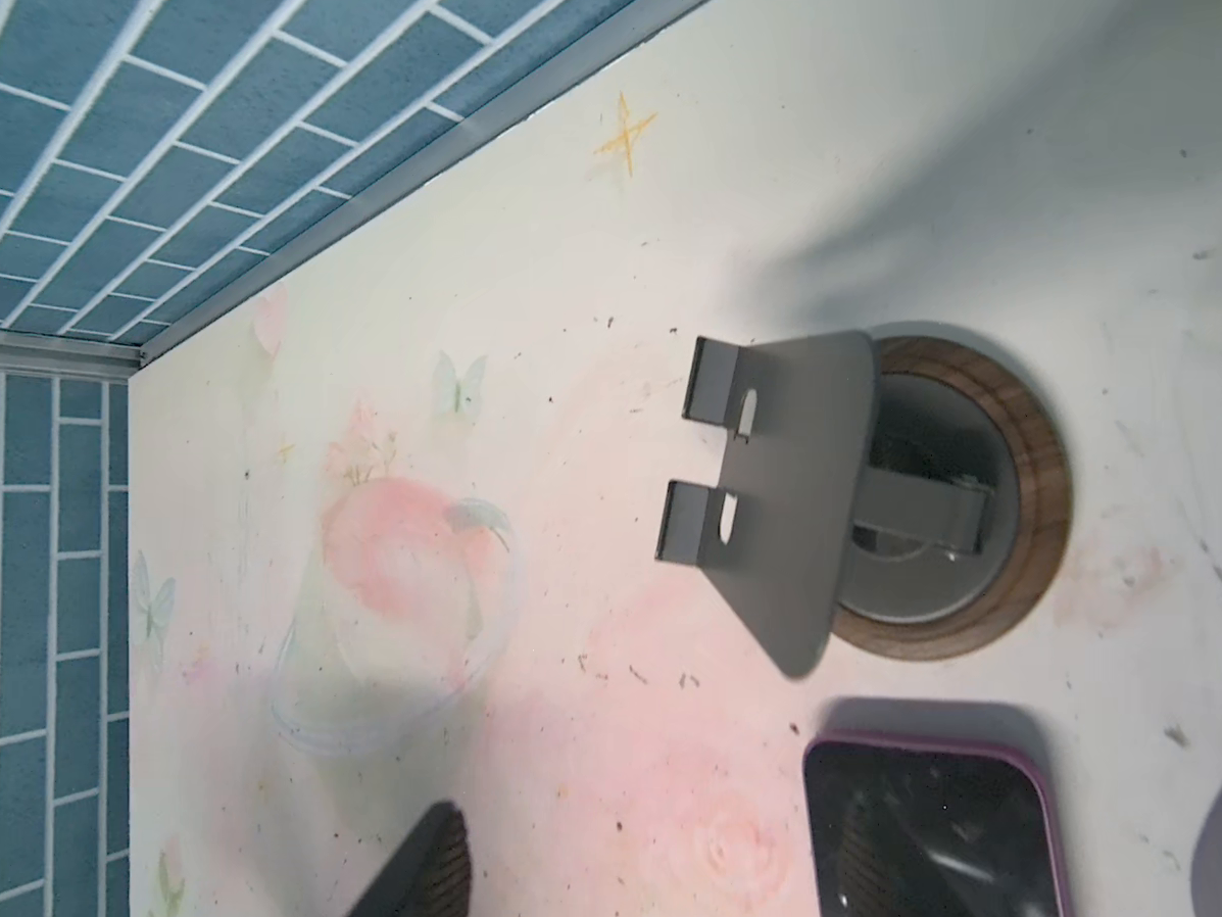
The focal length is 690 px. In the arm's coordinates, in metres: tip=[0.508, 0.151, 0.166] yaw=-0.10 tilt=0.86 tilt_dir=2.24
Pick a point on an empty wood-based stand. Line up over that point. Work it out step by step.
Empty wood-based stand: at (952, 489)
Where the gripper would land: (945, 664)
Gap right in the picture: about 0.010 m
Gap up in the picture: about 0.047 m
Picture right, in the arm's axes = (cos(yaw), sin(yaw)) = (cos(-0.10), sin(-0.10)) = (0.995, -0.100)
Picture up, in the arm's axes = (-sin(yaw), cos(yaw)) = (0.100, 0.995)
Move = gap right * picture right + gap up * picture up = 0.010 * (0.995, -0.100) + 0.047 * (0.100, 0.995) = (0.015, 0.046) m
Goal = tip + move = (0.508, 0.151) + (0.015, 0.046) = (0.523, 0.197) m
Distance to move = sqrt(0.015^2 + 0.046^2) = 0.048 m
Already lined up (within 0.02 m)? 0.048 >= 0.02, so no
